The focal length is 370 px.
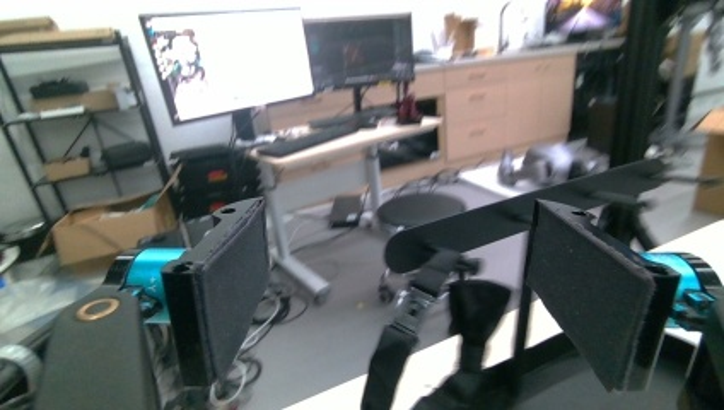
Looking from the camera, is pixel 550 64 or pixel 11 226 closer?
pixel 11 226

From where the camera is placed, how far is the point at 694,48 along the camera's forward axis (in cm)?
303.7

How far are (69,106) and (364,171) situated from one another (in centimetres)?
185.4

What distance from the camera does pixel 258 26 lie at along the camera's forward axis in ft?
4.676

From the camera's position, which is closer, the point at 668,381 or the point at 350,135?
the point at 668,381

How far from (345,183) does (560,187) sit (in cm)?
171.3

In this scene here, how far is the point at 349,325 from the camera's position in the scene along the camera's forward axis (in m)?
1.431

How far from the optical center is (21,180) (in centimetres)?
233.4

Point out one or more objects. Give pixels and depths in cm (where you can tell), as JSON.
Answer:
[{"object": "bar", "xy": [513, 212], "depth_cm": 22.5}, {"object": "bow tie", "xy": [473, 311]}]

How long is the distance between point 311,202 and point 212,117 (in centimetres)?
62.7

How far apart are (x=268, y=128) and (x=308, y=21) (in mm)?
852

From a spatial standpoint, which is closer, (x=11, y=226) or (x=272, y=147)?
(x=272, y=147)

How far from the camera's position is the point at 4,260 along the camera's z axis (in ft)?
6.514

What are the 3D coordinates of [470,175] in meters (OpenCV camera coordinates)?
(0.818, -0.228, 2.807)

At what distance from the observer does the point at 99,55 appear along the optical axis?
2.358 meters

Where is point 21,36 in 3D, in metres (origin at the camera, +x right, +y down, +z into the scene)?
(-1.799, -0.889, 1.949)

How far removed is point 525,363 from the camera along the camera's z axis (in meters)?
0.310

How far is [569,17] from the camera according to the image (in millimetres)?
3291
